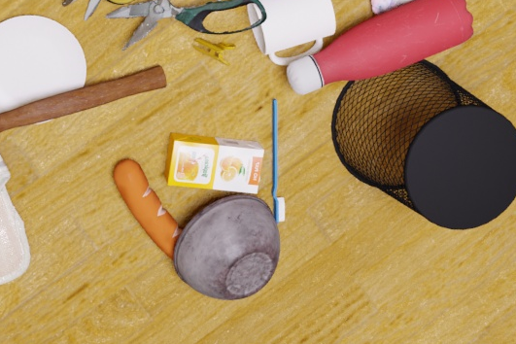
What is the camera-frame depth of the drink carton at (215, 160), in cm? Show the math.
Edge pixels: (168, 159), (262, 168)
Physical size parallel to the image plane ≈ 12.0 cm
Apparent size = √((262 − 168)² + (168 − 159)²) = 94 px
Focal length ≈ 890 px
Distance = focal length × physical size ÷ apparent size = 890 × 12.0 ÷ 94 = 113.6 cm
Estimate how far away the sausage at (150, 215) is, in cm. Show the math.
Edge pixels: (114, 165), (173, 257)
Physical size parallel to the image plane ≈ 13.9 cm
Apparent size = √((173 − 114)² + (257 − 165)²) = 109 px
Distance = focal length × physical size ÷ apparent size = 890 × 13.9 ÷ 109 = 113.5 cm
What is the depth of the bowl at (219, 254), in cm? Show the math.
Edge pixels: (174, 247), (280, 247)
Physical size parallel to the image plane ≈ 13.3 cm
Apparent size = 280 − 174 = 106 px
Distance = focal length × physical size ÷ apparent size = 890 × 13.3 ÷ 106 = 111.7 cm
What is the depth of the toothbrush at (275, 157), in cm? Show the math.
Edge pixels: (272, 102), (280, 223)
Physical size parallel to the image plane ≈ 15.8 cm
Apparent size = √((280 − 272)² + (223 − 102)²) = 121 px
Distance = focal length × physical size ÷ apparent size = 890 × 15.8 ÷ 121 = 116.2 cm
